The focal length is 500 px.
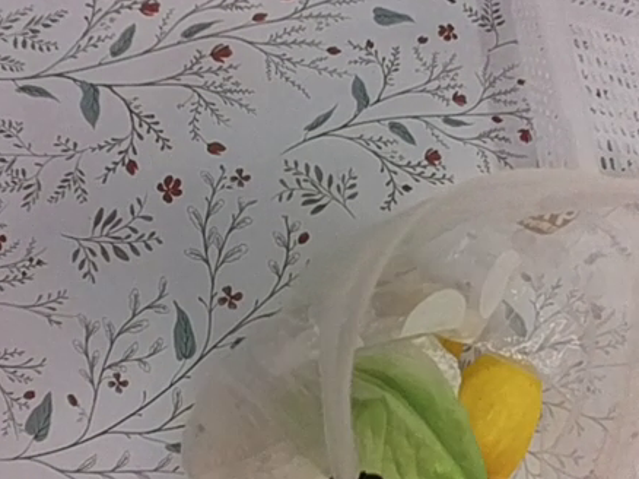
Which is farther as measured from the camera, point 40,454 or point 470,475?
point 40,454

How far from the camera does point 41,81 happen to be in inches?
12.38

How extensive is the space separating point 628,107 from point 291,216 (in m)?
0.30

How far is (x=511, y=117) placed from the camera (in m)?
0.34

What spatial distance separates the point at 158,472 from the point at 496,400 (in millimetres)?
196

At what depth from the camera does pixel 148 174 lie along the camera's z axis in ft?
1.00

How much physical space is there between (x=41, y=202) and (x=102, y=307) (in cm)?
8.4

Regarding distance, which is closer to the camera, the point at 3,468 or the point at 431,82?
the point at 3,468

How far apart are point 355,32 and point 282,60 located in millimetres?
59

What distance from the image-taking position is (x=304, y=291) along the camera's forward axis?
294 mm

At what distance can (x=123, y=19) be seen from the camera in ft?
1.08

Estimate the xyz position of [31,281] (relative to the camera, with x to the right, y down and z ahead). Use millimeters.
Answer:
(-185, 26, 283)

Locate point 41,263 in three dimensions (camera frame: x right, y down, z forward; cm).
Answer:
(-17.9, 1.5, 28.6)

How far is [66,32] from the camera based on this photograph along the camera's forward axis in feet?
1.07

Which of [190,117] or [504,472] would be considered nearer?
[504,472]

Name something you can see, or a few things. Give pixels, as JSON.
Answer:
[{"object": "pale zipper", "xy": [345, 380]}]

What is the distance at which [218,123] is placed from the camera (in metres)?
0.32

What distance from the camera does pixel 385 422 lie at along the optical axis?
0.448 feet
